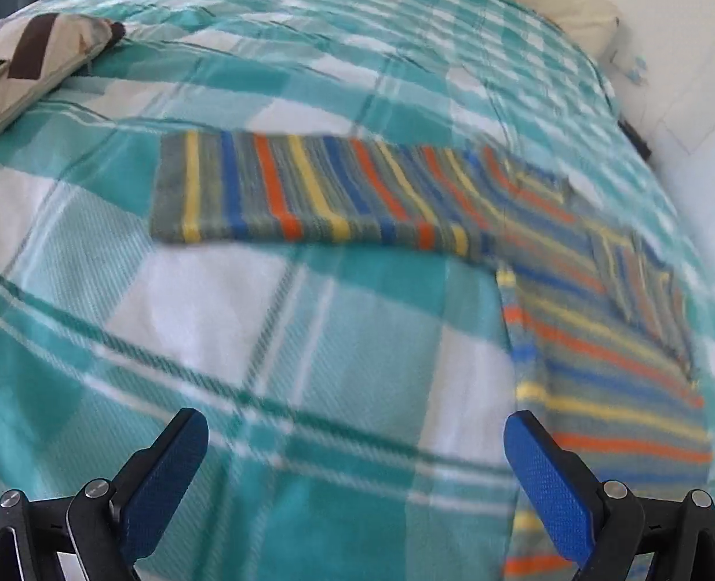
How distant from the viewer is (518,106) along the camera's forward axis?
53.2 cm

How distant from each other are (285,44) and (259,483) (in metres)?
0.448

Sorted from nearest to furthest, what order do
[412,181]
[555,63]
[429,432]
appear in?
[429,432] < [412,181] < [555,63]

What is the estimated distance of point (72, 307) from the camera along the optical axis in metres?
0.138

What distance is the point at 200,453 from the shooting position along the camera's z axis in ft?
0.303

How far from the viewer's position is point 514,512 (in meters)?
0.156

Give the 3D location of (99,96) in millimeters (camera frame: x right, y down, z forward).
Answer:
(-233, -181, 229)

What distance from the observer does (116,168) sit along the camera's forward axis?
0.189 m

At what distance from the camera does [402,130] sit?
1.006 feet

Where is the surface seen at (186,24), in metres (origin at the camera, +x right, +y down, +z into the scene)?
(-0.227, -0.362, 0.344)

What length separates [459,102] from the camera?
416 mm

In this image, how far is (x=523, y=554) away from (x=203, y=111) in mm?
371

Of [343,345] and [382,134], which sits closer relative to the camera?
[343,345]

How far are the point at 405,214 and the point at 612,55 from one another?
2.018 metres

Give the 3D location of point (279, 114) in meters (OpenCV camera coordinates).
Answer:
(-0.063, -0.145, 0.266)

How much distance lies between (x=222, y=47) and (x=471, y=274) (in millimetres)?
356

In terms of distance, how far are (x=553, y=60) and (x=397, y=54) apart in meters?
0.972

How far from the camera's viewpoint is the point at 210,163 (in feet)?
0.687

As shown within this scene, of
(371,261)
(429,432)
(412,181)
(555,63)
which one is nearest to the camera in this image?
(429,432)

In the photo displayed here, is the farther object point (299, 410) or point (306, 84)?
point (306, 84)

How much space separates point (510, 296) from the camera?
235 millimetres

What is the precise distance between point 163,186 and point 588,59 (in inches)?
68.91

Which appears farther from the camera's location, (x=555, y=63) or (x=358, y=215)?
(x=555, y=63)
